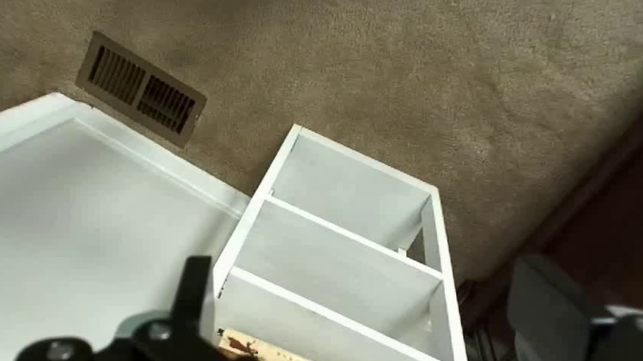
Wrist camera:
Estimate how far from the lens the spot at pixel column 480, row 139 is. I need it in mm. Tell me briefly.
1119 mm, roughly.
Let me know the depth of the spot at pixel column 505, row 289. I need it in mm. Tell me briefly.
Looks like 1158 mm.
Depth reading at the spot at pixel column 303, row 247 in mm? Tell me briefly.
About 857 mm.
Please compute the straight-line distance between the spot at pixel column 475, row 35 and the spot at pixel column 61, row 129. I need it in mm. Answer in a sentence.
The distance is about 829 mm.
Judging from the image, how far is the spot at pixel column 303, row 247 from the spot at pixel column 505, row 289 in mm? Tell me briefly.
Best guess: 510 mm.
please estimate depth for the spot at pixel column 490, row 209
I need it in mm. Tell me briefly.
About 1172 mm.
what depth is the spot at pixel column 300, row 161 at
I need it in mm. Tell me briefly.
Roughly 1150 mm from the viewpoint.
